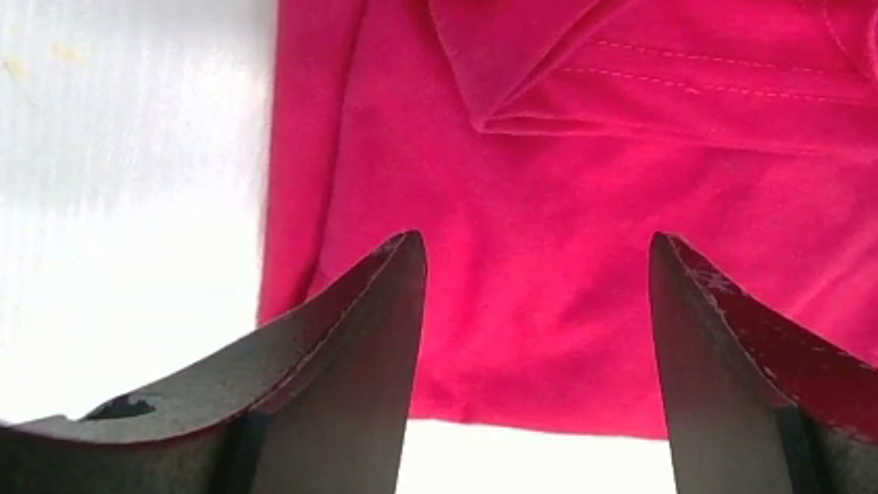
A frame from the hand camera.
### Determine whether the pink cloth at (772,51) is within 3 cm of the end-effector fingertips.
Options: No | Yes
No

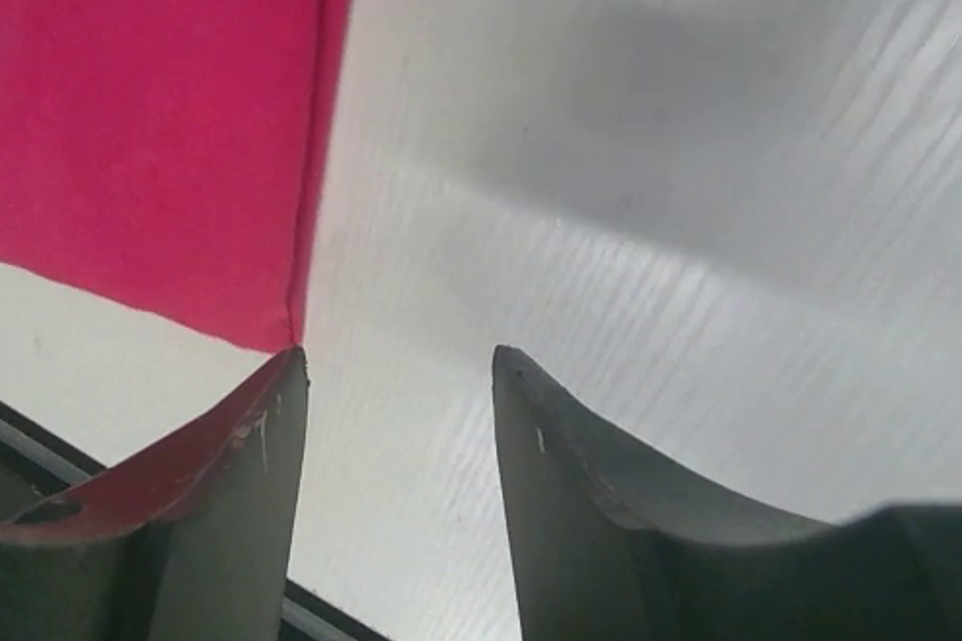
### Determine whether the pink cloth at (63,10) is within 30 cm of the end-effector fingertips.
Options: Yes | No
Yes

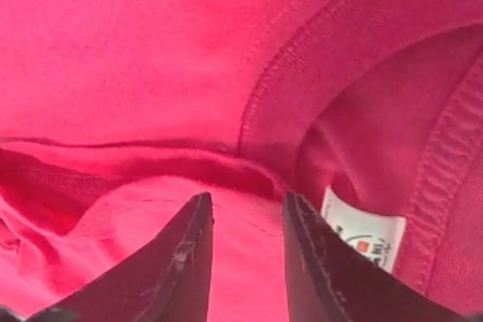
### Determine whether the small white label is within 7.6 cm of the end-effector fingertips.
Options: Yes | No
Yes

